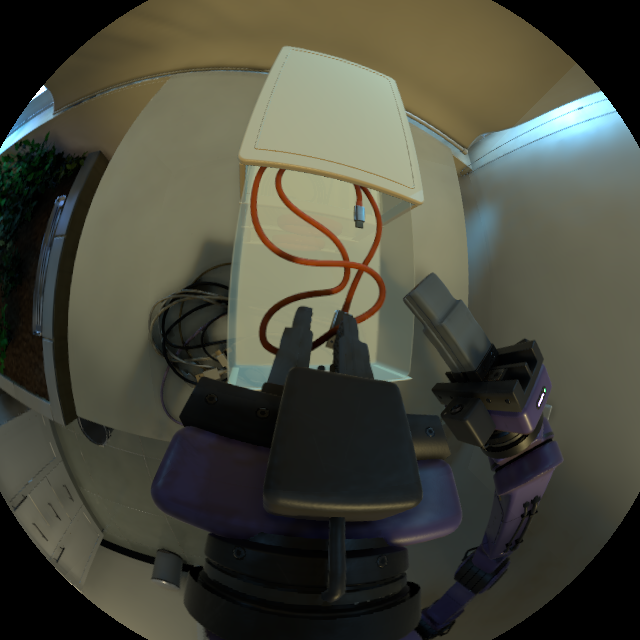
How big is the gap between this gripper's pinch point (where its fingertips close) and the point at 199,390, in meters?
0.11

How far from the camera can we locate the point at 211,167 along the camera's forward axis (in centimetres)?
26.0

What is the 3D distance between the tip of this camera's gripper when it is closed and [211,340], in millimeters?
193

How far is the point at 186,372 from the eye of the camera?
0.866 ft

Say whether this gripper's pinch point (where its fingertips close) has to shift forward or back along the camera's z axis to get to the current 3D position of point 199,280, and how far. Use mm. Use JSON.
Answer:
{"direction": "forward", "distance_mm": 109}

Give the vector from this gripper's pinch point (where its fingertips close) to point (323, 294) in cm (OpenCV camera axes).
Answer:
(0.0, -2.6, 2.3)

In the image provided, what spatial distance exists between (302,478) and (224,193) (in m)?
0.35

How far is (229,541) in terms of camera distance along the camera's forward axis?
2.9 centimetres

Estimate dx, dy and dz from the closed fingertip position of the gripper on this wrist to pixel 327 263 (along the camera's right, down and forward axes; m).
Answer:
(0.004, -0.053, 0.023)

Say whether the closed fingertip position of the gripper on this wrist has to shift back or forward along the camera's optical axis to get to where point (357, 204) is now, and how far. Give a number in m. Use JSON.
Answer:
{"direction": "forward", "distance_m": 0.032}

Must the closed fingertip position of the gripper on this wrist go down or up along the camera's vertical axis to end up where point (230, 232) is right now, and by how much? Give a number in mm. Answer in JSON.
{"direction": "up", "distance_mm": 130}

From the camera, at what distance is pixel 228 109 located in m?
0.25

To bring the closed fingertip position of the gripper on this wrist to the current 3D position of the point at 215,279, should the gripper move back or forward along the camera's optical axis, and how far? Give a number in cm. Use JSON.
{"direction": "forward", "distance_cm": 11.6}

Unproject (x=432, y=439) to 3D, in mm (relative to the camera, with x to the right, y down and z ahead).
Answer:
(41, 44, 65)

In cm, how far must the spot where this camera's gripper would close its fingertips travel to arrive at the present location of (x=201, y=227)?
24.6

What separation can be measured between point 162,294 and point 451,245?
0.56 metres

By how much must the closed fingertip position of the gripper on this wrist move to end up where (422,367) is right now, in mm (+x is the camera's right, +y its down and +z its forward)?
(198, 88, 231)

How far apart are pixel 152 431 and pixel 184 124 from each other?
53.9 centimetres

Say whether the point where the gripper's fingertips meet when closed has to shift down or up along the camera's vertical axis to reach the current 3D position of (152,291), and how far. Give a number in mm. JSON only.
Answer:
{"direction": "up", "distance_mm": 46}

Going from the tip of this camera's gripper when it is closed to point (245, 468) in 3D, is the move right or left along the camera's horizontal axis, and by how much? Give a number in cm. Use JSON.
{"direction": "left", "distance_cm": 2.2}
